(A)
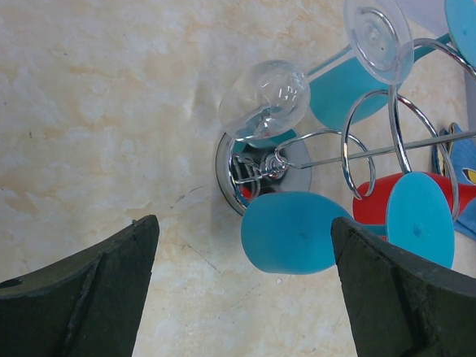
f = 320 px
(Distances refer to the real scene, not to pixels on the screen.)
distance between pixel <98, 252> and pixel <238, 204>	301 millimetres.
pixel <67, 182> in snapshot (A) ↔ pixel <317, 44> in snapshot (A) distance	432 millimetres.
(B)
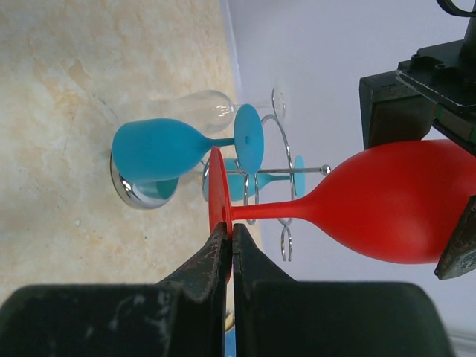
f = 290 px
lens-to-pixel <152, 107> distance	517 millimetres.
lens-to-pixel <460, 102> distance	125 millimetres.
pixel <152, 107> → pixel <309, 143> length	443 millimetres.
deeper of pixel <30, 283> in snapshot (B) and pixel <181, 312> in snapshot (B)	Pixel <30, 283> in snapshot (B).
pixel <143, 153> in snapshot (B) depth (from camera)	334 millimetres.
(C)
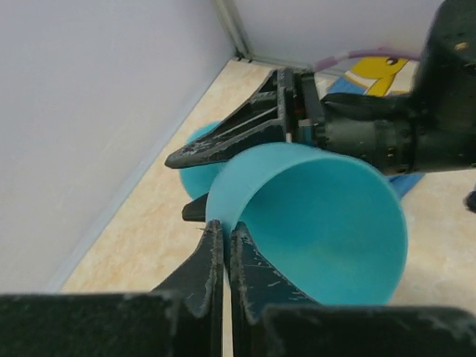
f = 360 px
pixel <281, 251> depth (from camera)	193 millimetres.
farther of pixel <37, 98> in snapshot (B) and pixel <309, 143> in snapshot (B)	Pixel <309, 143> in snapshot (B).
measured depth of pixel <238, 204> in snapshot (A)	399 millimetres.
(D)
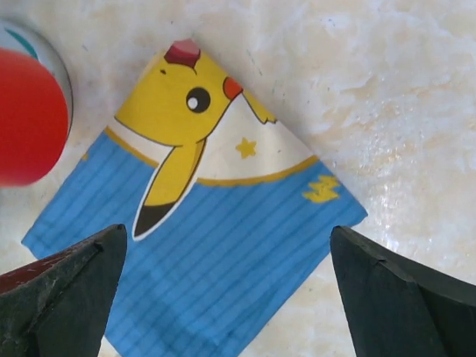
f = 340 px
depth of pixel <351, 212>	267 millimetres.
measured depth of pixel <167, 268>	296 millimetres.
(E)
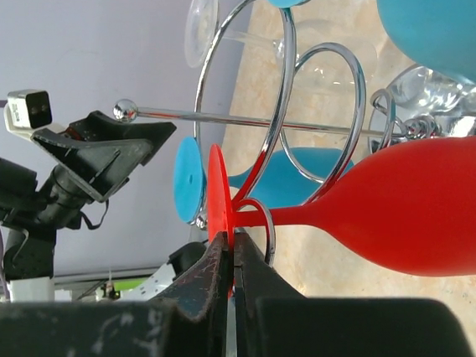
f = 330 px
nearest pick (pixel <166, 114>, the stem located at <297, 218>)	The stem located at <297, 218>.
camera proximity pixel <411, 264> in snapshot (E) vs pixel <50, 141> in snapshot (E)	Pixel <411, 264> in snapshot (E).
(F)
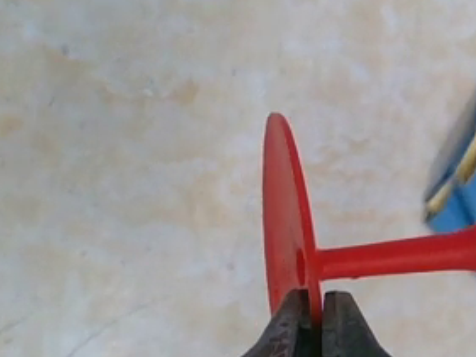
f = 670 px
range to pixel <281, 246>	165 millimetres.
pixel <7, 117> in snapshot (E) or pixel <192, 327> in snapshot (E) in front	Pixel <192, 327> in snapshot (E).
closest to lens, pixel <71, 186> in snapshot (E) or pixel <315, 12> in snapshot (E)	Pixel <71, 186> in snapshot (E).
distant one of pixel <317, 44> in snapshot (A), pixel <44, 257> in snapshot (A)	Pixel <317, 44> in snapshot (A).
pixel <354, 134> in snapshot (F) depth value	509 millimetres.
